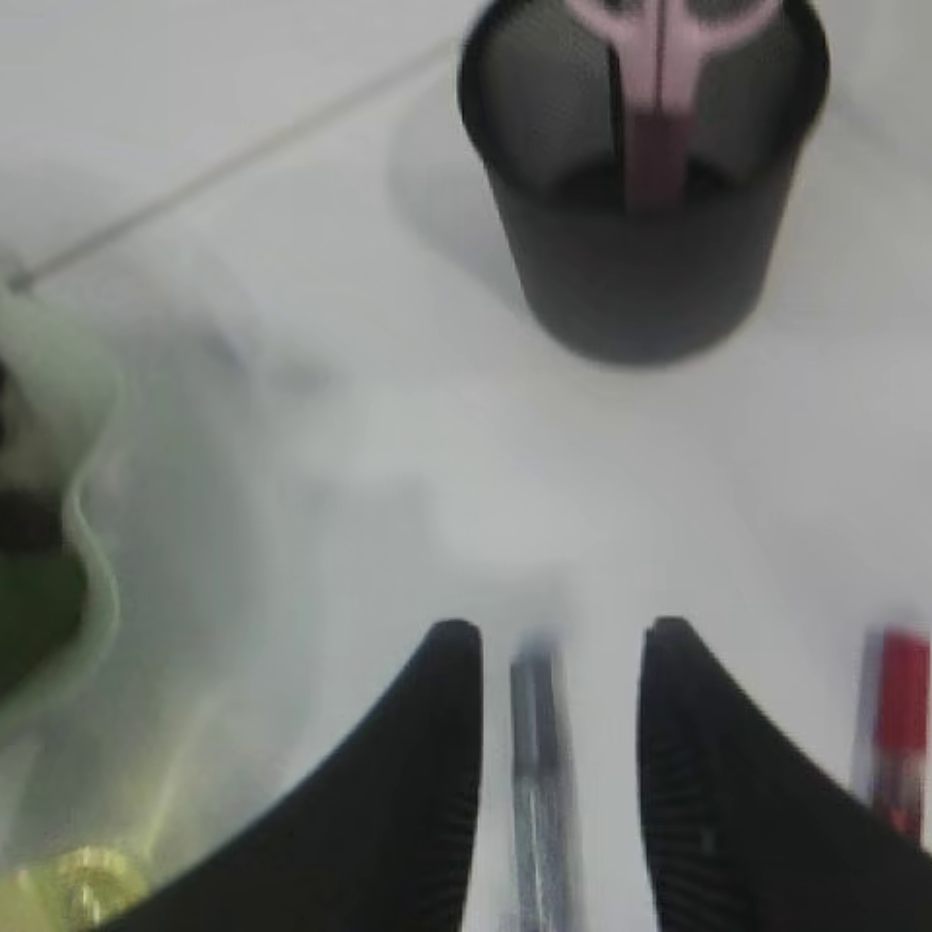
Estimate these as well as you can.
The approach depth from the fingertips to the silver glue pen located at 536,777 is about 11.3 cm.
The gripper is lined up with the silver glue pen located at 536,777 once it moves 0.5 cm to the left and 10.7 cm down.
